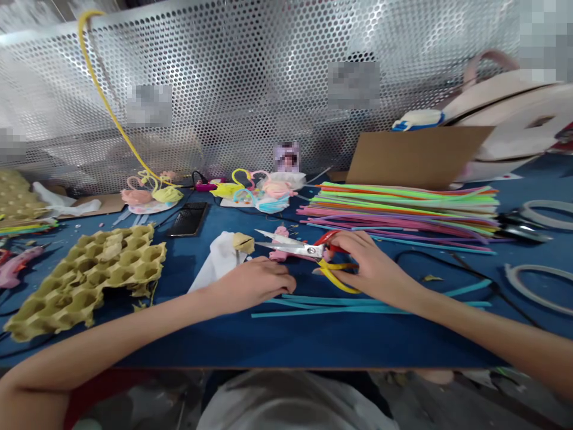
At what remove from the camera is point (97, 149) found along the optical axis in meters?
0.460

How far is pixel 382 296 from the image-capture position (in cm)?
25.9

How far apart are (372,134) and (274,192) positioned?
0.870 feet

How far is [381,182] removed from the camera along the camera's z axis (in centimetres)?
53.5

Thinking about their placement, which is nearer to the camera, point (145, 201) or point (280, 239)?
point (280, 239)

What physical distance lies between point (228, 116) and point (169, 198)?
1.104ft

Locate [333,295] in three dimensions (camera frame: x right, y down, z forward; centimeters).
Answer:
(7.0, 17.0, 32.4)

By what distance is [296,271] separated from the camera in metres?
0.348

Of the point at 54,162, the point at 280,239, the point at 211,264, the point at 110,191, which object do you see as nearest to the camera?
the point at 280,239

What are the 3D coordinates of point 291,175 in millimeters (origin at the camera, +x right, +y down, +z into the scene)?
(10, -157, 580)

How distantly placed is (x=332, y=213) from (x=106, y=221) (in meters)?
0.643

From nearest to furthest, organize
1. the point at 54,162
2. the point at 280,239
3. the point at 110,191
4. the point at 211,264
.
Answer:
the point at 280,239, the point at 211,264, the point at 54,162, the point at 110,191

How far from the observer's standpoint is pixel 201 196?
1.859ft

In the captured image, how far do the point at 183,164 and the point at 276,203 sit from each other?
373 millimetres

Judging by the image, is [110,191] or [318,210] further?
[110,191]

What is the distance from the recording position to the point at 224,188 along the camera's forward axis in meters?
0.503

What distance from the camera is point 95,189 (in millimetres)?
561

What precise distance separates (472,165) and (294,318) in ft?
1.820

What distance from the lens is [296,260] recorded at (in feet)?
1.189

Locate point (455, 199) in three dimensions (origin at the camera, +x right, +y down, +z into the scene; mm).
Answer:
(327, -41, 468)

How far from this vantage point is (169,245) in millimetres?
390

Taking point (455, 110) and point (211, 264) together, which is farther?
point (455, 110)

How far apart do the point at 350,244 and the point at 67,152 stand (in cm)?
80.6
